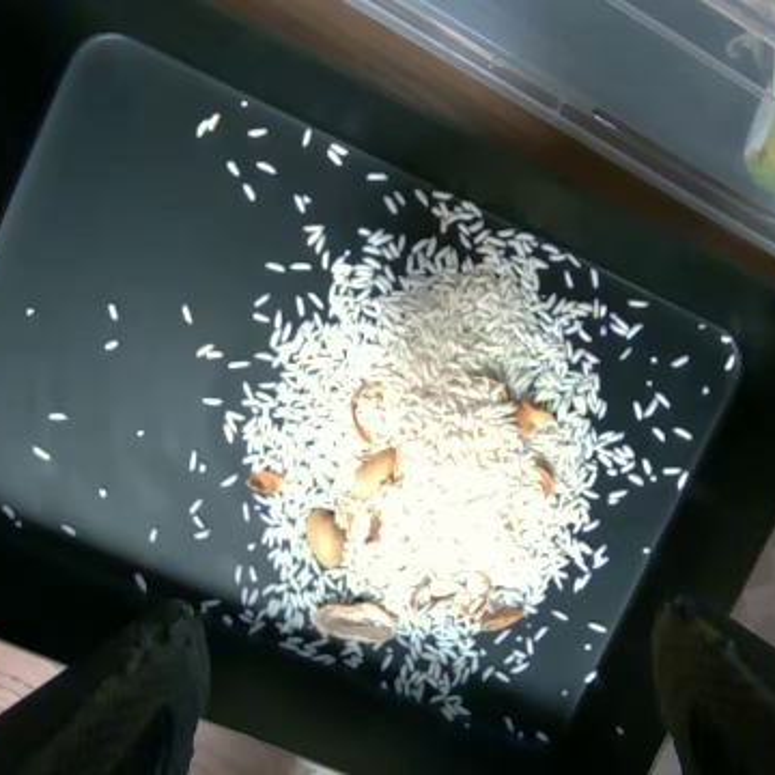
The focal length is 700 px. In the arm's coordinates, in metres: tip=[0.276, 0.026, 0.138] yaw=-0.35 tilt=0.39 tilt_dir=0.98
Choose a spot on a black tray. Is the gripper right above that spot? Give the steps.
Black tray: pixel (35, 588)
Where the gripper would land: (380, 457)
Gap right in the picture ~ -0.111 m
Gap up in the picture ~ -0.040 m
Picture right, in the arm's axes = (cos(yaw), sin(yaw)) = (cos(-0.35), sin(-0.35)) = (0.939, -0.343)
Picture up, in the arm's axes = (-sin(yaw), cos(yaw)) = (0.343, 0.939)
Move = gap right * picture right + gap up * picture up = -0.111 * (0.939, -0.343) + (-0.040) * (0.343, 0.939) = (-0.118, 0.001) m
Goal = tip + move = (0.276, 0.026) + (-0.118, 0.001) = (0.158, 0.027) m
Length of the move = sqrt((-0.118)**2 + 0.001**2) = 0.118 m
Lined up (within 0.02 m)? 0.118 >= 0.02, so no
